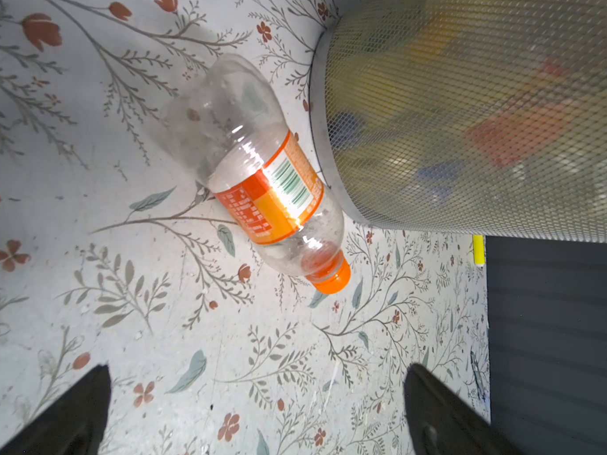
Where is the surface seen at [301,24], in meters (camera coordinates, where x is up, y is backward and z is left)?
(0.167, -0.258, 0.003)

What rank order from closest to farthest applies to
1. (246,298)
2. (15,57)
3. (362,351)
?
(15,57) < (246,298) < (362,351)

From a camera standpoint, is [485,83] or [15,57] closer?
[15,57]

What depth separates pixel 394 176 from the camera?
0.804 feet

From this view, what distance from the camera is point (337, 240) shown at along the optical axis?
189mm

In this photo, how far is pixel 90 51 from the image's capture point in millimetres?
132

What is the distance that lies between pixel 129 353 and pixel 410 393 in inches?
5.28

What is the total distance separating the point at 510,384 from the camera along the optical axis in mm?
707

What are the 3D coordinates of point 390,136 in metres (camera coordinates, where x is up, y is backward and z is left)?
(0.063, -0.231, -0.062)

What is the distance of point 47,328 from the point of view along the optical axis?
12.0cm

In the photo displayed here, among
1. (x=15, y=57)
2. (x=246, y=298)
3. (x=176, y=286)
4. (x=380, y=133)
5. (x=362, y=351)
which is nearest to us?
(x=15, y=57)

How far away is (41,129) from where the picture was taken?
0.117 m

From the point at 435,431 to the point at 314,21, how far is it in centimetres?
29.5

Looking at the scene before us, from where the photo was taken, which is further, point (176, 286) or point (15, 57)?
point (176, 286)

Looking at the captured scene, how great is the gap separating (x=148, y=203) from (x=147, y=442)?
0.122 m

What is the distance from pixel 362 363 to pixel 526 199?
0.203 metres

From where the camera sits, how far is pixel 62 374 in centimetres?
12.5

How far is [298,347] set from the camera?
9.86 inches

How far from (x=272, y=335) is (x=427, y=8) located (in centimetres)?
23.7

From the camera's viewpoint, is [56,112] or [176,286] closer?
[56,112]

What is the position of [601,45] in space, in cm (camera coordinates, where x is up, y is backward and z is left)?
(7.8, -15.4, -13.2)

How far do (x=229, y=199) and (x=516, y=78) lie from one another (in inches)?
6.56

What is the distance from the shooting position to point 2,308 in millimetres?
108
